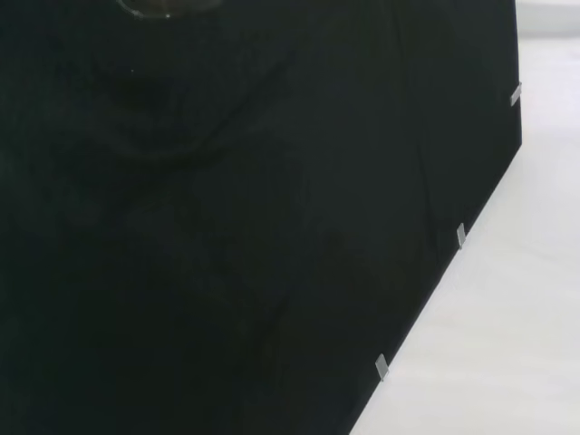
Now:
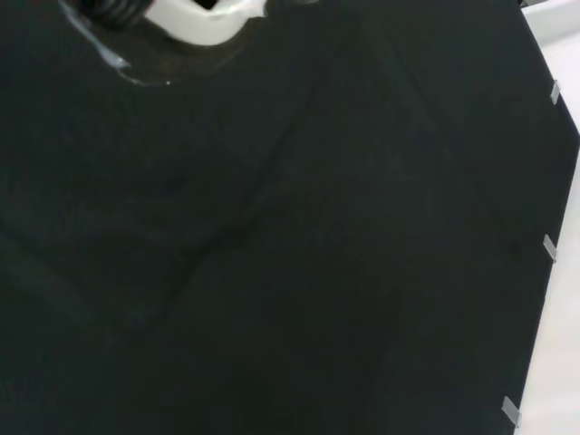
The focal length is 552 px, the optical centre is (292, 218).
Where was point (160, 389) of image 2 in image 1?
[88, 292]
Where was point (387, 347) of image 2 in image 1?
[299, 294]
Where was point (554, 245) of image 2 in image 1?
[465, 234]
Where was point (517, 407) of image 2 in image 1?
[387, 364]
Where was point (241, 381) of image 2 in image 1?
[163, 299]
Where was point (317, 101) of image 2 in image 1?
[307, 49]
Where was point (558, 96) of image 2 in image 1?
[517, 99]
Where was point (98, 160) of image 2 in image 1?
[81, 56]
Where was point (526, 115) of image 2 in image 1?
[484, 110]
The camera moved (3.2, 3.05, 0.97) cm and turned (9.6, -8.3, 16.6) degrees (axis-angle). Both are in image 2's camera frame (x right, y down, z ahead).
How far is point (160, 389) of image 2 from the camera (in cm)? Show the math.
In image 1: (88, 292)
Lens distortion: small
Corrected for the turn = (88, 292) rotated by (-9.6, 8.3, -16.6) degrees = (210, 428)
Shift in x = 210 - 160 = 50 px
Pixels from centre = 210 - 292 = -82 px
Depth = (focal length × move right - pixels from centre × move ahead) / shift = (552 × 3.2 - (-82) × 0.97) / 50 = (1766.4 - (-79.54)) / 50 = 1845.94 / 50 = 36.9 cm
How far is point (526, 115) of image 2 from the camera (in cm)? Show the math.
In image 1: (484, 110)
Lens distortion: small
Corrected for the turn = (484, 110) rotated by (-9.6, 8.3, -16.6) degrees = (543, 136)
Shift in y = 136 - 115 = 21 px
Pixels from centre = 136 - 218 = -82 px
Depth = (focal length × move down - pixels from centre × move ahead) / shift = (552 × 3.05 - (-82) × 0.97) / 21 = (1683.6 - (-79.54)) / 21 = 1763.14 / 21 = 84.0 cm
